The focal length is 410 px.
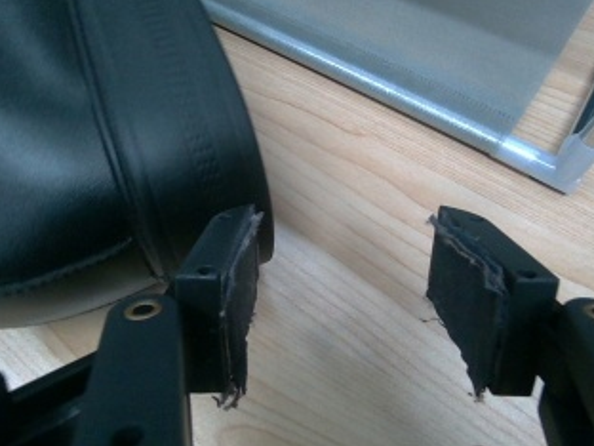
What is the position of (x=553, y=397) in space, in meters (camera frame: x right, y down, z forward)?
(0.043, 0.030, 0.069)

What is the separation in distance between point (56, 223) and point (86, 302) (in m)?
0.028

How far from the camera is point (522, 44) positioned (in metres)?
0.224

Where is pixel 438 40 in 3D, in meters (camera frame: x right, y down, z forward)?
(0.078, -0.099, 0.223)

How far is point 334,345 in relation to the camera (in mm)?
144

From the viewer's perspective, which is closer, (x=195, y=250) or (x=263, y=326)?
(x=195, y=250)

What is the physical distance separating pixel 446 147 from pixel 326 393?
0.400ft

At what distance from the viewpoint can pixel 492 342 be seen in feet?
0.252

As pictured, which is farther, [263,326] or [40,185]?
[263,326]

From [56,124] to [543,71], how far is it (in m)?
0.227

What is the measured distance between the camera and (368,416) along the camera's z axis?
0.435 ft

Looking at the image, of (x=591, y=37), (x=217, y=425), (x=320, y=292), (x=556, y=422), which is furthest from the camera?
(x=591, y=37)

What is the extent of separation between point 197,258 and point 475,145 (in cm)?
15.5

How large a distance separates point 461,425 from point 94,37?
0.149m

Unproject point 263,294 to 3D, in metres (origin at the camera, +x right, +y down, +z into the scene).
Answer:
(-0.012, 0.026, 0.153)

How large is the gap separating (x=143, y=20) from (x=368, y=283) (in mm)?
112

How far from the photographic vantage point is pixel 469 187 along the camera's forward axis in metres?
0.179

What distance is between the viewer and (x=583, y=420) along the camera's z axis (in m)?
0.063

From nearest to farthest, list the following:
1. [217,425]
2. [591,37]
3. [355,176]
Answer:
[217,425]
[355,176]
[591,37]

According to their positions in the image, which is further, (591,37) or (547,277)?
(591,37)

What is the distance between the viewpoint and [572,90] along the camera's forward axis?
8.28 inches

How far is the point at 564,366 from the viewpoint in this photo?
6.7 centimetres

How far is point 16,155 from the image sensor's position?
90 mm
